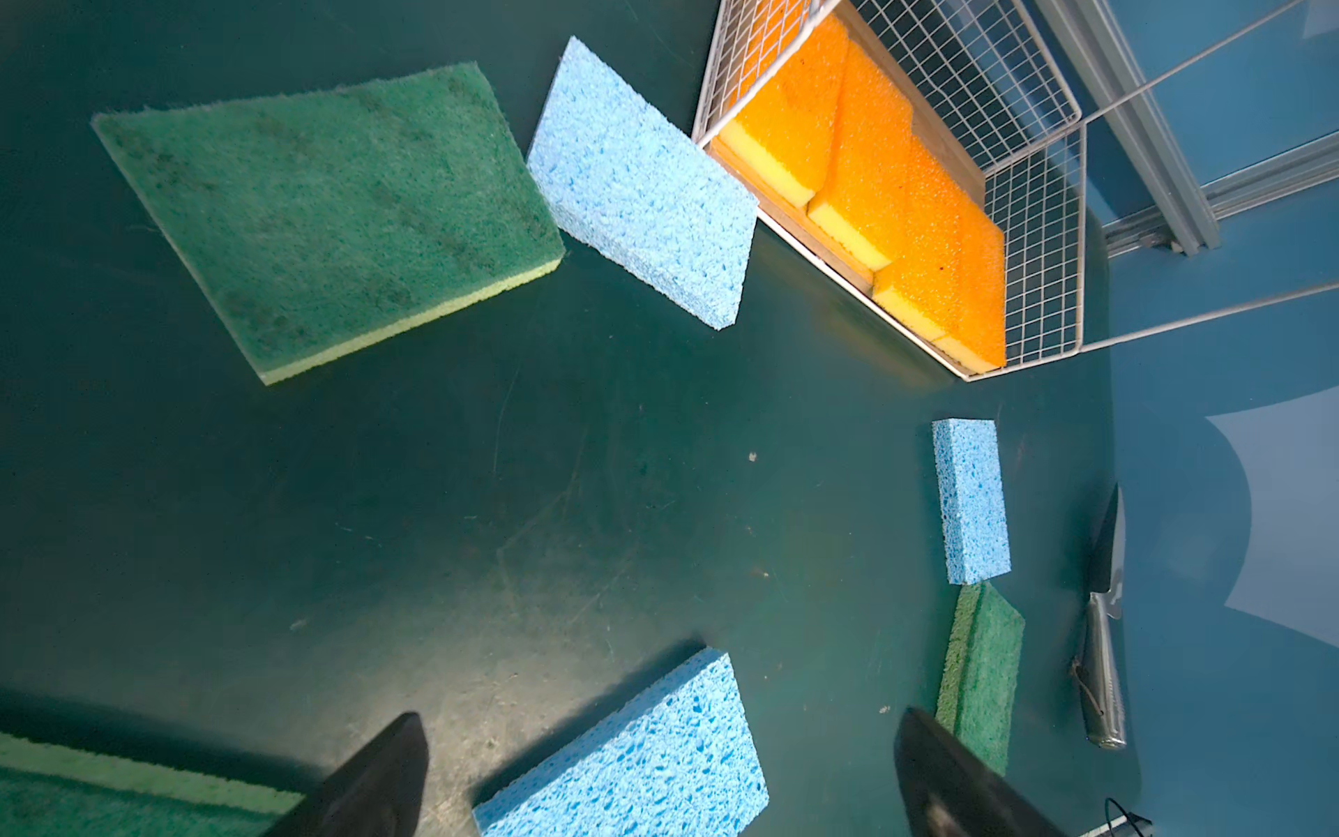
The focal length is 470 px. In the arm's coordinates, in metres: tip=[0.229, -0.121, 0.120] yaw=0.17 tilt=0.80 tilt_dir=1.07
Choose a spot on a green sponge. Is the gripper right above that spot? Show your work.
Green sponge: at (351, 210)
Going straight down, the gripper lands at: (513, 614)
Error right in the image ≈ -0.062 m
Error up in the image ≈ 0.128 m
Image right, in the arm's axes = (cos(yaw), sin(yaw)) = (cos(0.17), sin(0.17)) = (0.986, 0.169)
Image up, in the arm's axes = (-sin(yaw), cos(yaw)) = (-0.169, 0.986)
Move = error right × image right + error up × image up = -0.062 × (0.986, 0.169) + 0.128 × (-0.169, 0.986) = (-0.083, 0.116) m
New position = tip + move = (0.229, -0.121) + (-0.083, 0.116) = (0.146, -0.005) m
Distance to move = √((-0.083)² + 0.116²) = 0.143 m
Lined up (within 0.02 m)? 0.143 ≥ 0.02, so no
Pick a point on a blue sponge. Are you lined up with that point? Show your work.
Blue sponge: at (639, 193)
Going straight down, the gripper lands at: (513, 614)
Error right in the image ≈ 0.046 m
Error up in the image ≈ 0.174 m
Image right, in the arm's axes = (cos(yaw), sin(yaw)) = (cos(0.17), sin(0.17)) = (0.986, 0.169)
Image up, in the arm's axes = (-sin(yaw), cos(yaw)) = (-0.169, 0.986)
Move = error right × image right + error up × image up = 0.046 × (0.986, 0.169) + 0.174 × (-0.169, 0.986) = (0.016, 0.179) m
New position = tip + move = (0.229, -0.121) + (0.016, 0.179) = (0.245, 0.058) m
Distance to move = √(0.016² + 0.179²) = 0.180 m
Lined up (within 0.02 m)? 0.180 ≥ 0.02, so no
